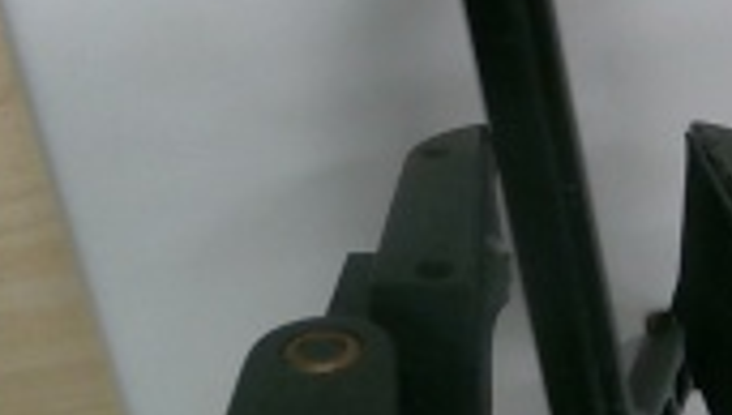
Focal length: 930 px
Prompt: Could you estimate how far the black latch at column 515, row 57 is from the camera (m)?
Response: ~0.09 m

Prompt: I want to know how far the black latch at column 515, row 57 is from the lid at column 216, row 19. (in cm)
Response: ~8 cm

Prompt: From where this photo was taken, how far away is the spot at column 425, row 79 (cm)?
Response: ~15 cm

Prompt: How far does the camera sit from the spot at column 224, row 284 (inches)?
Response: ~6 in

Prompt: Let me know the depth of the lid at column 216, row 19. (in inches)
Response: ~6 in

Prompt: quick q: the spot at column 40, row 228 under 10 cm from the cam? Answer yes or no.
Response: No

